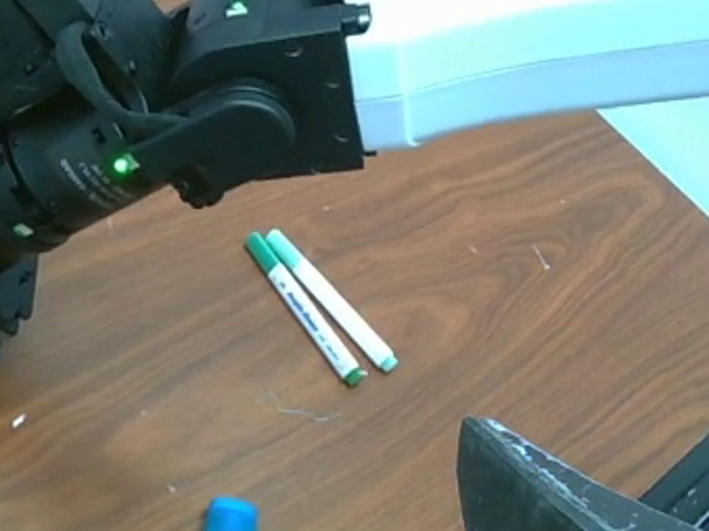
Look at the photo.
How far does the hand have to reach forward to get level with the cap located at column 233, row 517? Give it in cm.
11.5 centimeters
